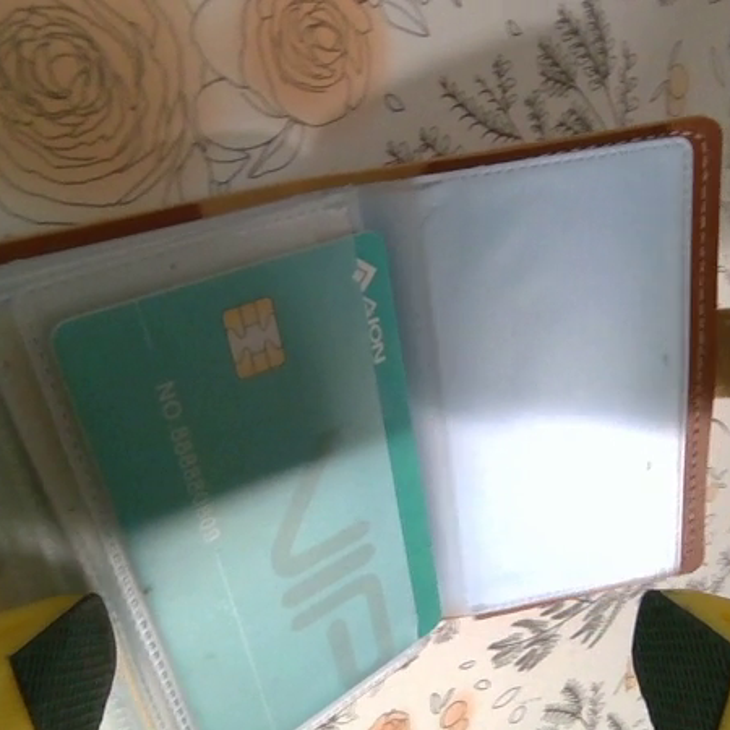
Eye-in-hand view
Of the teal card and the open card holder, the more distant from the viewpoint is the open card holder.
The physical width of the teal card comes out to 5.3 cm.
